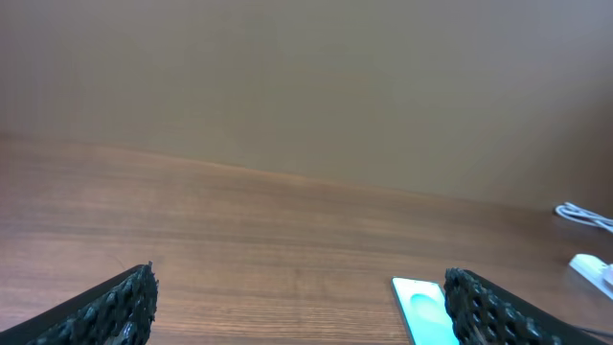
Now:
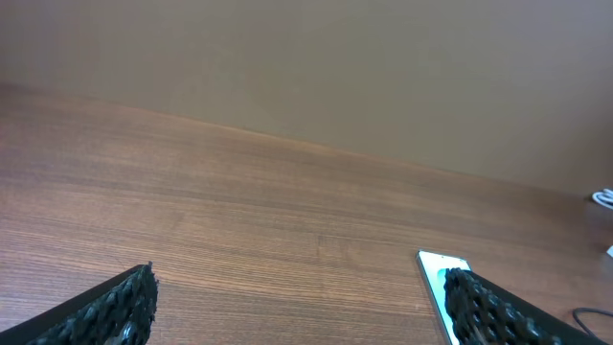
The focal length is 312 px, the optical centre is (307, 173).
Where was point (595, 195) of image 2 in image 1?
[557, 208]
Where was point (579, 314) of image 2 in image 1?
hidden
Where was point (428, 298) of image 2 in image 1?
[403, 325]
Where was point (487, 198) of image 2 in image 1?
[458, 219]
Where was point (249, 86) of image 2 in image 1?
[226, 124]
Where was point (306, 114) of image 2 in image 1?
[282, 147]
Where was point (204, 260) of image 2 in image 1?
[183, 302]
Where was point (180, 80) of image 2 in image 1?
[158, 120]
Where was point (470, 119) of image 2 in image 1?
[437, 145]
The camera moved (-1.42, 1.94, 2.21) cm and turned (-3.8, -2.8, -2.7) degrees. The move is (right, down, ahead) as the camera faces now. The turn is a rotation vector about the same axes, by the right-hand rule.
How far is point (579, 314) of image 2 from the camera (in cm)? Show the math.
Match in image 1: hidden, so can't triangulate
Depth by eye ≈ 38.5 cm
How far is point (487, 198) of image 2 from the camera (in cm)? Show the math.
Match in image 1: (458, 219)
Lens distortion: small
Corrected for the turn = (458, 219) rotated by (3.8, 2.8, 2.7) degrees = (474, 206)
Parallax in x = 474 − 487 = -13 px
Pixels from centre = 474 − 307 = 167 px
Depth = (focal length × move right − pixels from centre × move ahead) ÷ parallax = (312 × (-1.42) − 167 × 2.21) ÷ (-13) = (-443.04 − 369.07) ÷ (-13) = -812.11 ÷ (-13) = 62.5 cm
